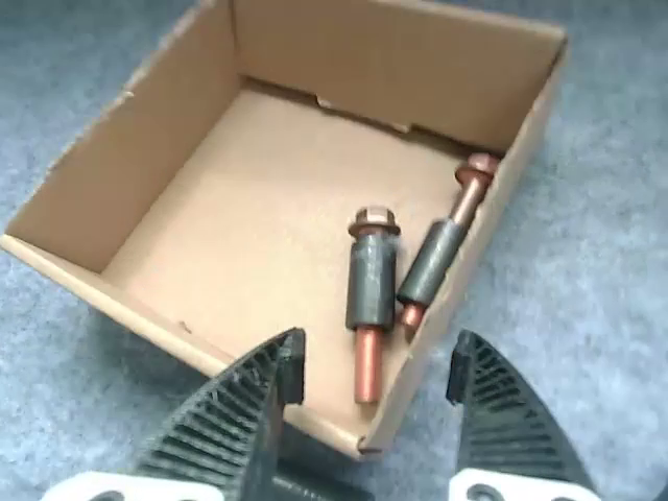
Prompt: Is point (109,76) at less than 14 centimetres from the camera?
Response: no

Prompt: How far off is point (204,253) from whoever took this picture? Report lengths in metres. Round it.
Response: About 0.21 metres from the camera.

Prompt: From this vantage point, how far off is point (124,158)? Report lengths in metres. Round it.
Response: Looks like 0.20 metres.

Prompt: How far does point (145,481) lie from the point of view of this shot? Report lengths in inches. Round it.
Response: Looks like 3 inches.

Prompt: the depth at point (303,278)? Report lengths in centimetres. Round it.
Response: 20 centimetres, roughly.

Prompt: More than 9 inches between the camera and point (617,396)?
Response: no

